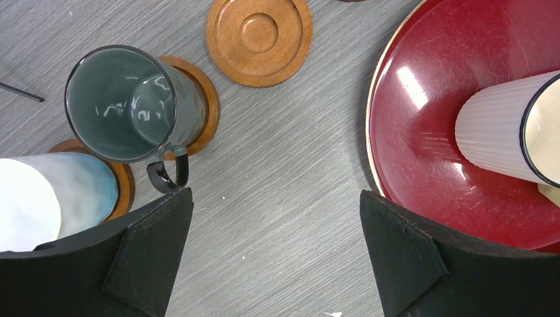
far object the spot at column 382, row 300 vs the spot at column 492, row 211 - The spot at column 492, row 211
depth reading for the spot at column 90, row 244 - 7.5 centimetres
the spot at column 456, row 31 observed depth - 28.2 centimetres
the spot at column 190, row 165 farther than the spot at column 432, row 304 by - 23.9 centimetres
